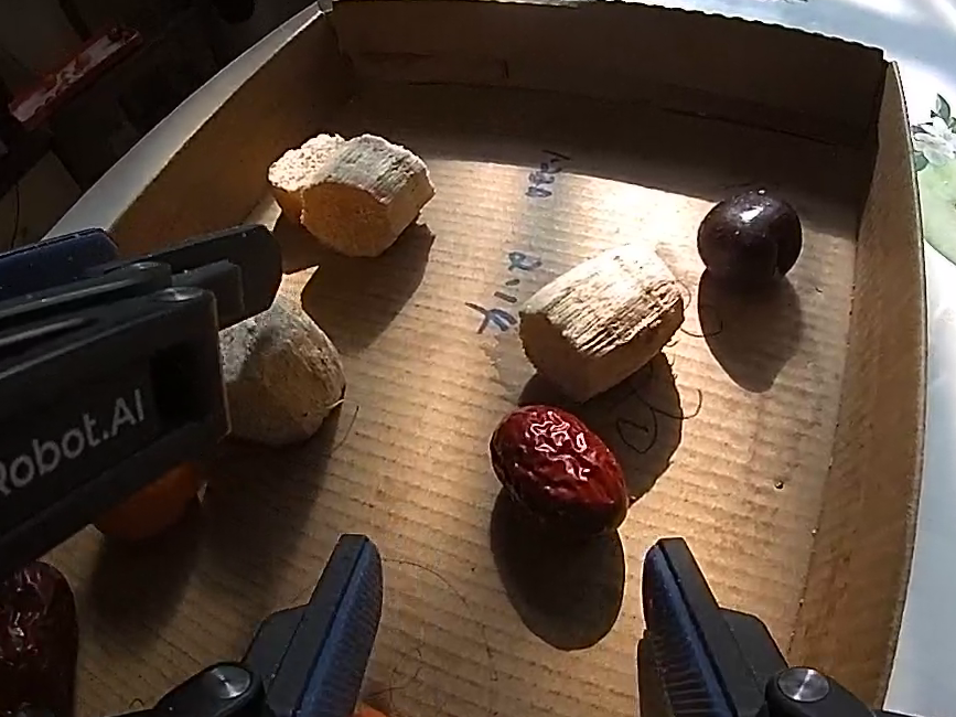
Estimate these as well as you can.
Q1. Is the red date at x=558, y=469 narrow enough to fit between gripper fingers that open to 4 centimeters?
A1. Yes.

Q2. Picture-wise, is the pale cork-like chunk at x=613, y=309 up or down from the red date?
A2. Up.

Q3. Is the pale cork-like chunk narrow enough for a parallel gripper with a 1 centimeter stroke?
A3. No.

